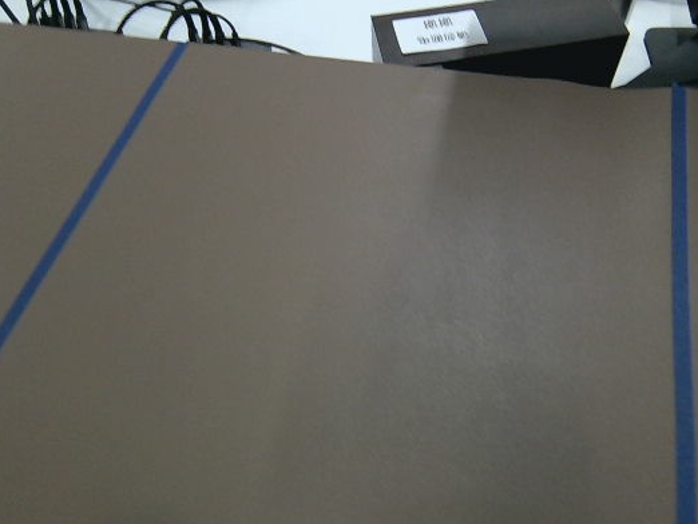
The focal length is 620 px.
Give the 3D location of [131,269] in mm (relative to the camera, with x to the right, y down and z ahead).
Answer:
(-140, 5, 403)

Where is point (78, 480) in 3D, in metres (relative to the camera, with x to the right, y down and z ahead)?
(-0.145, 0.117, 0.336)

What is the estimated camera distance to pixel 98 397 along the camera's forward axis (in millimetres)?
359

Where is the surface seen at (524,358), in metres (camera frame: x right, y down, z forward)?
(0.102, 0.056, 0.356)

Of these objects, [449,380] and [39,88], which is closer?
[449,380]

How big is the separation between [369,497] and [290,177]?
0.220 meters

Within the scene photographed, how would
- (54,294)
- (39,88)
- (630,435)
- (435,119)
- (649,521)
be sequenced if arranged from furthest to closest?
(39,88)
(435,119)
(54,294)
(630,435)
(649,521)

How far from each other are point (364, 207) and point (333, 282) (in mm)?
61

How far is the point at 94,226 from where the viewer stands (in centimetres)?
42.2

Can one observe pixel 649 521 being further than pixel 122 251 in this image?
No

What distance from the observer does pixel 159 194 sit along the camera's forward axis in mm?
433

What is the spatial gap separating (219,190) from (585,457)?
11.23 inches

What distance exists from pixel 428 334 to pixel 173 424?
15.4cm

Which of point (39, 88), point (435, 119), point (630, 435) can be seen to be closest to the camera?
point (630, 435)

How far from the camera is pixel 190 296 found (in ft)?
1.280

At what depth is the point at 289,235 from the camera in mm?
409

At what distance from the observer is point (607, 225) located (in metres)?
0.399

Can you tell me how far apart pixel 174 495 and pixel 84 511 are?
47 mm

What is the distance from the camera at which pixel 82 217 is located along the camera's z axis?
0.427 m

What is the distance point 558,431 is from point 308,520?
142mm

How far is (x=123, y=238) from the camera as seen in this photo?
1.364ft

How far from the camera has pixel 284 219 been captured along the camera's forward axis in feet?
1.364
